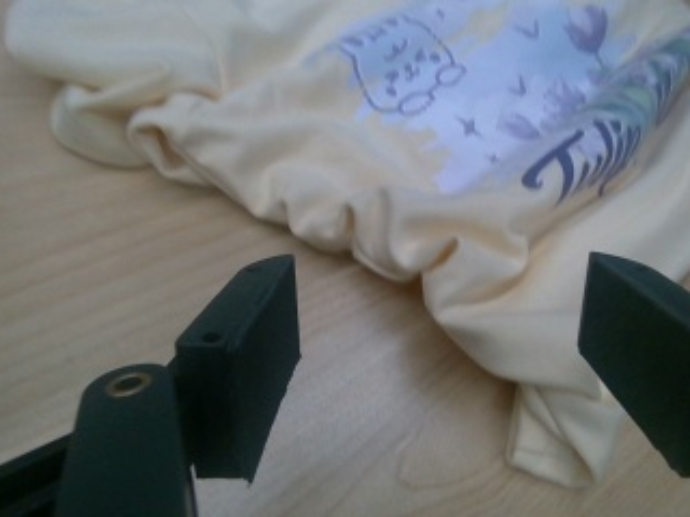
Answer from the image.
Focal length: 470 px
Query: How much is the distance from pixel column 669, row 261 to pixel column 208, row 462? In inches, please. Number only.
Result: 7.7
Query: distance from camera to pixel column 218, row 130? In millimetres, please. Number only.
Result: 202
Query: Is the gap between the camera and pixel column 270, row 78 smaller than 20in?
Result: Yes.
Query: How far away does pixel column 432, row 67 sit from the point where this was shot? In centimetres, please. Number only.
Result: 25.3
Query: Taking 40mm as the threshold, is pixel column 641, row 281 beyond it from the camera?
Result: Yes.
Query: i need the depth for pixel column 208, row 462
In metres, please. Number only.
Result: 0.074
